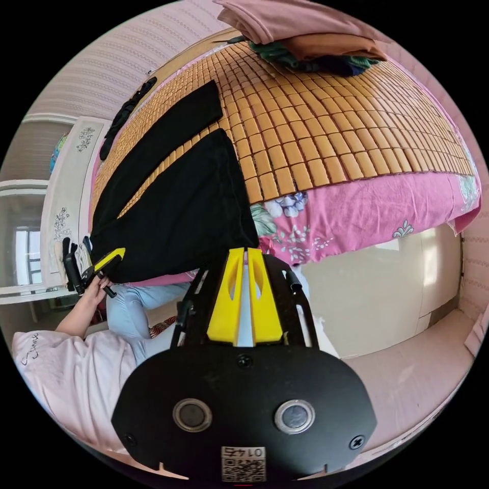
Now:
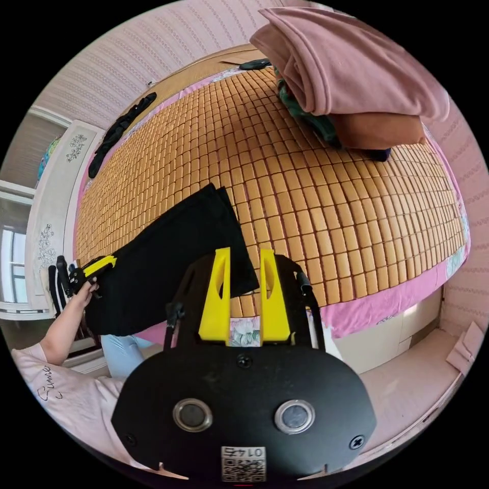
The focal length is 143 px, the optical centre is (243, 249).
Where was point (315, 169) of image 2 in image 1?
[286, 88]
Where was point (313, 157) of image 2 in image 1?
[284, 82]
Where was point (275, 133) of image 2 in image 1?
[253, 75]
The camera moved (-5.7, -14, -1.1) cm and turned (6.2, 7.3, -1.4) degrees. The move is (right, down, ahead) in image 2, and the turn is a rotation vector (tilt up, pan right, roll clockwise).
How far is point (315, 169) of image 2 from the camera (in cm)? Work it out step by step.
Same point in image 1: (286, 88)
Lens distortion: too large to triangulate
Depth ~ 19.9 cm
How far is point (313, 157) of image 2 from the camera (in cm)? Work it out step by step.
Same point in image 1: (284, 82)
Lens distortion: too large to triangulate
Depth ~ 20.0 cm
